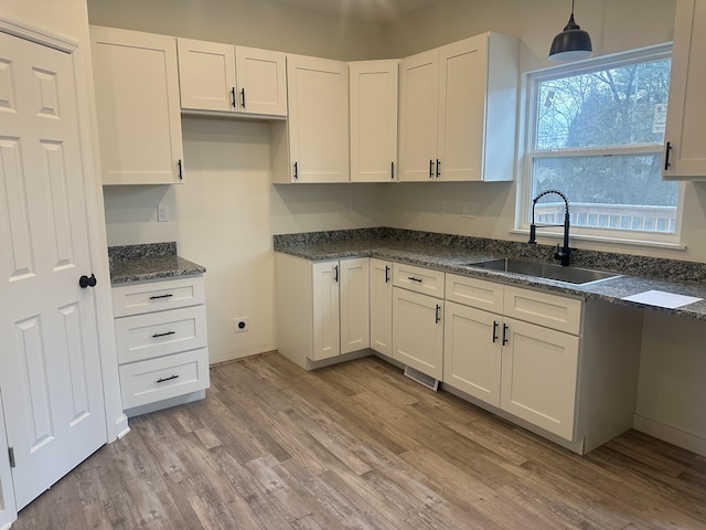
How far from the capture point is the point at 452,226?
3.84m

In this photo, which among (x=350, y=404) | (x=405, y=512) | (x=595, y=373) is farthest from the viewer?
(x=350, y=404)

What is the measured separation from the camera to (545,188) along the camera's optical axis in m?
3.23

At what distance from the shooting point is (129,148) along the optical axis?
2.95 metres

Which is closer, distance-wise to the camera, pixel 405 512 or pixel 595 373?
pixel 405 512

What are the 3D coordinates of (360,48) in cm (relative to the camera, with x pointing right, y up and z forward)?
(6, 182, 416)

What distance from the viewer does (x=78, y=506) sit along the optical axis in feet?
7.06

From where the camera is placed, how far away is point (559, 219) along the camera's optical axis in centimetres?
318

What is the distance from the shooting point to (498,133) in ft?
10.5

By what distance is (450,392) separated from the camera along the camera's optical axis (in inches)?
127

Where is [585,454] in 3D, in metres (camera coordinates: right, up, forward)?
(1.18, -0.96, 2.52)

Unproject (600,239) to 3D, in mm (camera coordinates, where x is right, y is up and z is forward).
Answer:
(1432, 150, 2863)

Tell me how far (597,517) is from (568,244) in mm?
1515

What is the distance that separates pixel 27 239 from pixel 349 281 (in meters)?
2.06

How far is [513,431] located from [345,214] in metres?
2.24

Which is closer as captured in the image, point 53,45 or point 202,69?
point 53,45

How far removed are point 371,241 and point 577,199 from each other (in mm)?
1737

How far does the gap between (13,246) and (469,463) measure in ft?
7.51

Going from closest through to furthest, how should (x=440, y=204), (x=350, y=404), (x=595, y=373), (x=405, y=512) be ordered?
(x=405, y=512) → (x=595, y=373) → (x=350, y=404) → (x=440, y=204)

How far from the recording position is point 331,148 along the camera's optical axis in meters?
3.74

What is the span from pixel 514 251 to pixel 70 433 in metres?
2.78

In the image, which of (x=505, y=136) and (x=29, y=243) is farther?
(x=505, y=136)

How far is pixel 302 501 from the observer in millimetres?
2178
